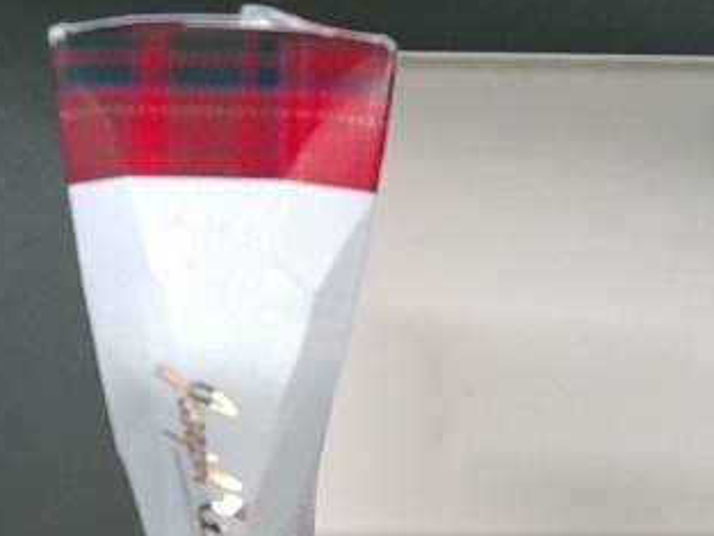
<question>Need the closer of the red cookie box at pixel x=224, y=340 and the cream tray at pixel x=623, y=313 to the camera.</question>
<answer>red cookie box</answer>
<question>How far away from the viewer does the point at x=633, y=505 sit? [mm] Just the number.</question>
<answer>491</answer>
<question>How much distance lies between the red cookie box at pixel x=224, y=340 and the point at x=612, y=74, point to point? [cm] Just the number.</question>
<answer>42.4</answer>
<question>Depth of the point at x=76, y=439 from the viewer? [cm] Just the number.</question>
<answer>47.1</answer>
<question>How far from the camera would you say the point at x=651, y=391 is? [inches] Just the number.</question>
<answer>19.5</answer>
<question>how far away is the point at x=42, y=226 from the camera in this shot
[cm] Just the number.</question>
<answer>47.3</answer>
